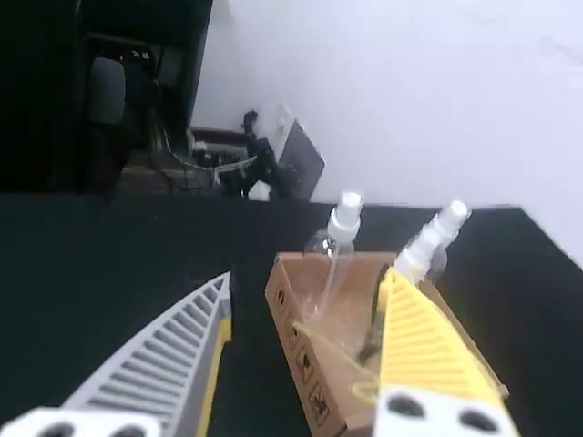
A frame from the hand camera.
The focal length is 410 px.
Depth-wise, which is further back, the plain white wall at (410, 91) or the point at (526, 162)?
The plain white wall at (410, 91)

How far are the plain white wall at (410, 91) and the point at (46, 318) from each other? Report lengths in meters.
Approximately 0.884 m

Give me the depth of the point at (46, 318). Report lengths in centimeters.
Approximately 36.8 cm

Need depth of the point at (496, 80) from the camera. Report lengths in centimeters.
Approximately 78.5 cm

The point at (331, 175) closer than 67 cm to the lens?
Nope

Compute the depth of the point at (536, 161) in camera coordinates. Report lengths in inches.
Approximately 28.7 in

